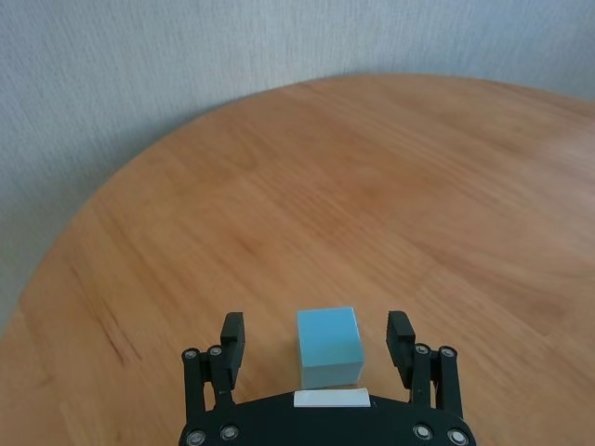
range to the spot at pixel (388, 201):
293mm
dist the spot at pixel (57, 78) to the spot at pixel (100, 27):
61mm
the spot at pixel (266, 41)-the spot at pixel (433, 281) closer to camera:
The spot at pixel (433, 281)
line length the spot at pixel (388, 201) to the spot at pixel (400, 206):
11mm
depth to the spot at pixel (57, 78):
323mm
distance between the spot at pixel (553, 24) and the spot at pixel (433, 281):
579mm
